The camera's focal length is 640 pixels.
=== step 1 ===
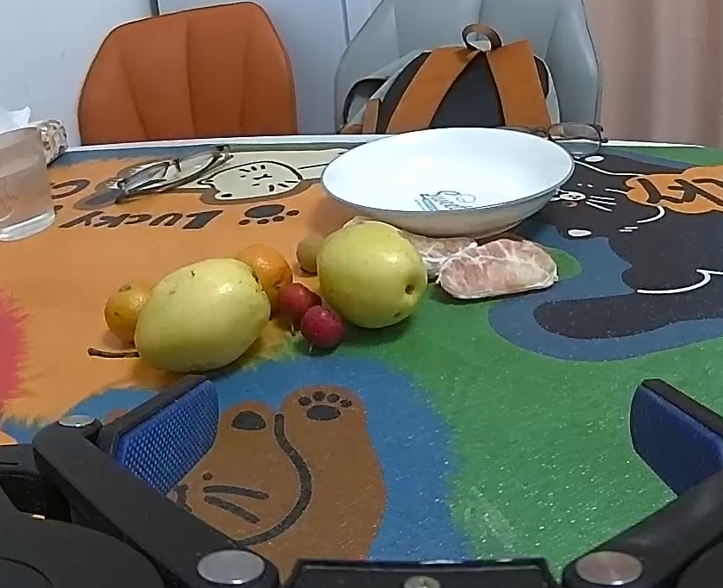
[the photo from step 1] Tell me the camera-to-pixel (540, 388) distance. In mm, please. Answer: About 320 mm from the camera.
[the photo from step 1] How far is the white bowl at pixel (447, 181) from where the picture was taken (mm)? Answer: The depth is 566 mm.
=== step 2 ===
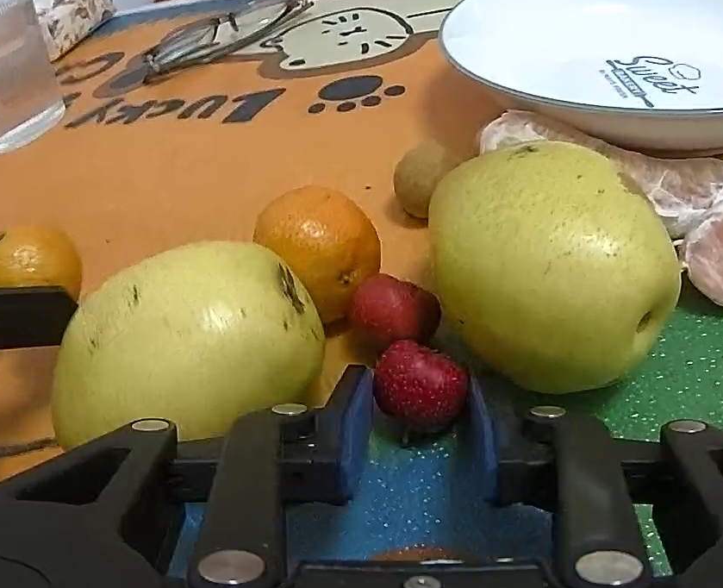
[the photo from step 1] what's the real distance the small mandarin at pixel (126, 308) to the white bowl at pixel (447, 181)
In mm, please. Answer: Best guess: 308 mm.
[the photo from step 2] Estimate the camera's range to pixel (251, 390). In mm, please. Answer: About 147 mm from the camera.
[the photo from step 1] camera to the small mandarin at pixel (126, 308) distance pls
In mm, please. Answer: Its depth is about 388 mm.
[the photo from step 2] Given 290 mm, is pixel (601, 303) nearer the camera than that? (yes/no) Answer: Yes
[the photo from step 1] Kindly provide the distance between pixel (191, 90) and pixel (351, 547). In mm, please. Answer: Estimated: 1255 mm.
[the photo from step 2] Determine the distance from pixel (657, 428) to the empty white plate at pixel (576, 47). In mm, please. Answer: Straight line: 228 mm.
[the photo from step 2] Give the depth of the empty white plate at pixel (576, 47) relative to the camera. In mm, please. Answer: About 306 mm from the camera.
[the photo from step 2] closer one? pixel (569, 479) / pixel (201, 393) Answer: Looks like pixel (569, 479).
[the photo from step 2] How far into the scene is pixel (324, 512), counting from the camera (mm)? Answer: About 162 mm.
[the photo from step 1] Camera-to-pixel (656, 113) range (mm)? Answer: Its depth is about 1545 mm.
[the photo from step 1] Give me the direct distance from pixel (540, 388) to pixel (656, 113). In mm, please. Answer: I'd say 1504 mm.
